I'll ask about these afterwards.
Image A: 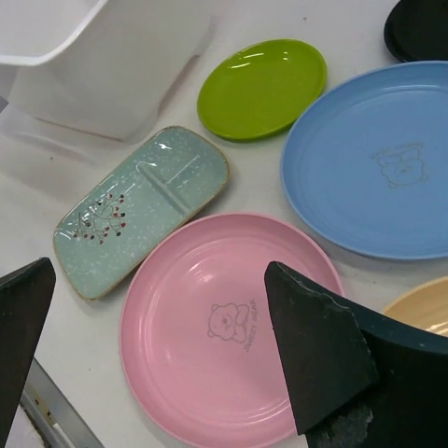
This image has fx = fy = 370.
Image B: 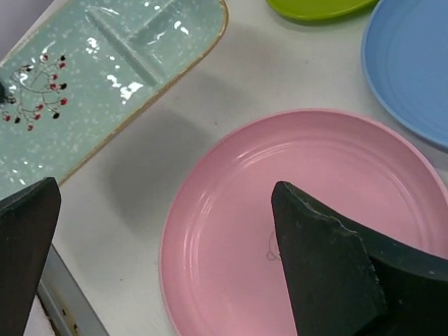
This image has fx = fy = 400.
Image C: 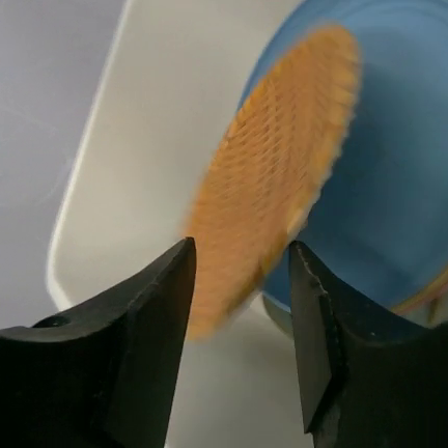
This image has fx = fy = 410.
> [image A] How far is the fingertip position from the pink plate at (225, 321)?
Around 7.6 inches to the pink plate at (225, 321).
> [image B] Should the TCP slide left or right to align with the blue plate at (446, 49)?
Right, that's it.
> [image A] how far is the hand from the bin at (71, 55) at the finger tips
Around 11.6 inches to the bin at (71, 55).
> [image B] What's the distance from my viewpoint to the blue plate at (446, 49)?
It's 11.5 inches away.
